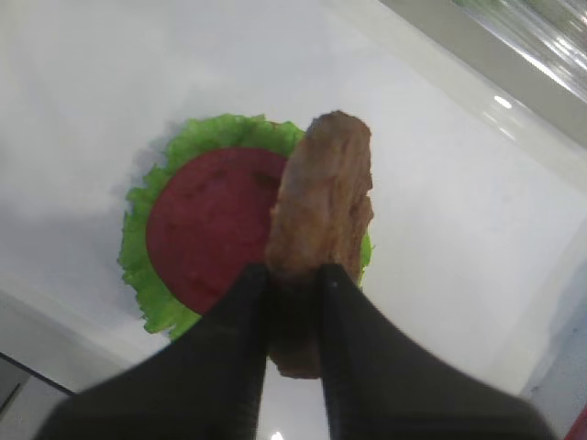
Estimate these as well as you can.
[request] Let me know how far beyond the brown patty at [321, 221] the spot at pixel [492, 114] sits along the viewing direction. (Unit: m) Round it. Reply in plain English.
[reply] That's about 0.13 m.
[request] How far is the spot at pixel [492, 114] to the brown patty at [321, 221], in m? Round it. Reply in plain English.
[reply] Around 0.18 m, point to point.
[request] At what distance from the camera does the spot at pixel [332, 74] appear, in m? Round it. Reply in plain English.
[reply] 0.24 m.
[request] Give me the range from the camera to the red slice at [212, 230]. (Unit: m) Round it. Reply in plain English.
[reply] Its depth is about 0.21 m.
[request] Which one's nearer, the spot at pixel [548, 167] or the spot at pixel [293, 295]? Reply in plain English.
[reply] The spot at pixel [293, 295].
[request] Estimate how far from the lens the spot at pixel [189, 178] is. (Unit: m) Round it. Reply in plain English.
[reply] About 0.21 m from the camera.
